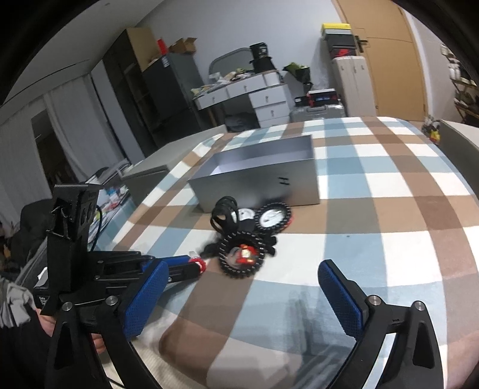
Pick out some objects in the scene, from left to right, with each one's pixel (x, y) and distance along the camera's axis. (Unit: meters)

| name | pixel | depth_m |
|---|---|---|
| gray rectangular box | [140, 179] | 0.634 |
| black refrigerator | [169, 80] | 1.613 |
| black rubber wheel | [233, 239] | 0.196 |
| gray rectangular box | [256, 175] | 0.226 |
| white drawer desk | [271, 99] | 1.522 |
| black rubber wheel | [276, 228] | 0.206 |
| white suitcase | [354, 86] | 1.102 |

